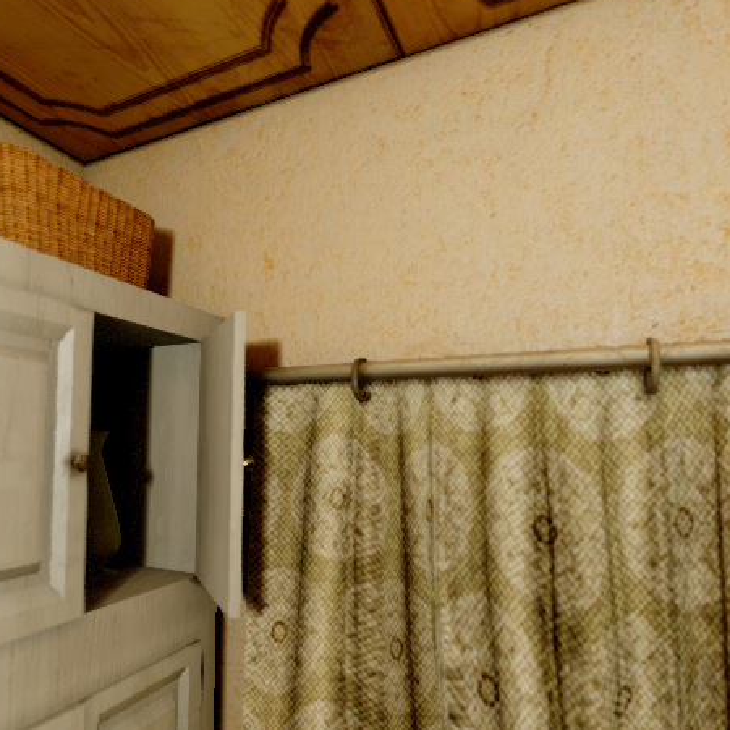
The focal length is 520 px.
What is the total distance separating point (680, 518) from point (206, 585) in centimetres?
71

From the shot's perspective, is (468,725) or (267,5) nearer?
(468,725)

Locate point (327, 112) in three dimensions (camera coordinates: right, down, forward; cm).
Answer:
(-8, -49, 107)

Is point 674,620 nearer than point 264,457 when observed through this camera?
Yes

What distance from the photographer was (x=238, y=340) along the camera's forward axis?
75cm

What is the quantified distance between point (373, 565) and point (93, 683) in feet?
1.48

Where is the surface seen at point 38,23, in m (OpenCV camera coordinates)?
(-0.56, -0.57, 0.89)

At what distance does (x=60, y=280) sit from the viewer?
70 cm

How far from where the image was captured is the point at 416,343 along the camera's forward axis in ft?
3.05

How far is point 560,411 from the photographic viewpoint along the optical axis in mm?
732

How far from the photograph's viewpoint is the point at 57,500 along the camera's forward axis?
0.66 m

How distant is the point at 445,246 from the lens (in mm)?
938

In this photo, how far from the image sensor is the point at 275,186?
3.57 ft

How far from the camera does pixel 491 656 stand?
0.69 metres

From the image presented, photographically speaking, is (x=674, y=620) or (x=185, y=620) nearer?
(x=674, y=620)

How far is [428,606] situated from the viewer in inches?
31.6

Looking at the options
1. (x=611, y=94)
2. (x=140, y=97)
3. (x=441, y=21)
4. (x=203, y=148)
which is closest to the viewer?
(x=611, y=94)

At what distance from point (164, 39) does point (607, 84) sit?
0.74m

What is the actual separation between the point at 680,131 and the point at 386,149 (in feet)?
1.49

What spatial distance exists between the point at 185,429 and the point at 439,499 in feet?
1.70

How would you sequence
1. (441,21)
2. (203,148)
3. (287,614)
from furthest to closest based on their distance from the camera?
(203,148) > (441,21) > (287,614)

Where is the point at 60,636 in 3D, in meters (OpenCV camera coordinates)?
(-0.42, 0.37, 0.64)

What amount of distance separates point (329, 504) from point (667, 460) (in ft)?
1.58
